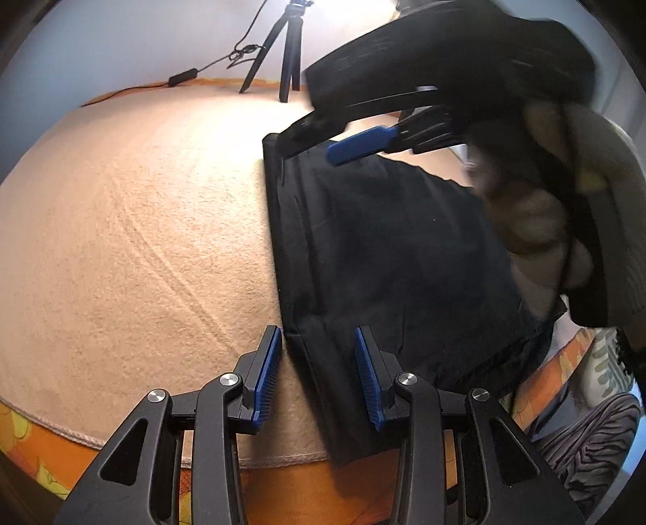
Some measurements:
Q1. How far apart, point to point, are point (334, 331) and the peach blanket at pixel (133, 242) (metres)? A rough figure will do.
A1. 0.13 meters

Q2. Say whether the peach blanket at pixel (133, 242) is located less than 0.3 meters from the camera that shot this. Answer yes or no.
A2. Yes

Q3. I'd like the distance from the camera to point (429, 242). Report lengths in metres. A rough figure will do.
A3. 0.18 meters

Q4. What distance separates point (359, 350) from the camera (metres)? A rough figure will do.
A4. 0.11 meters

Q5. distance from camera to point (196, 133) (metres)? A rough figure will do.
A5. 0.21 meters

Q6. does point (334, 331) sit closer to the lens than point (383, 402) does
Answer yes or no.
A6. No

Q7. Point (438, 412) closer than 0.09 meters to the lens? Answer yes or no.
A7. Yes

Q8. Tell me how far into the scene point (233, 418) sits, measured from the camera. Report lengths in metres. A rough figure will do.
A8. 0.06 meters

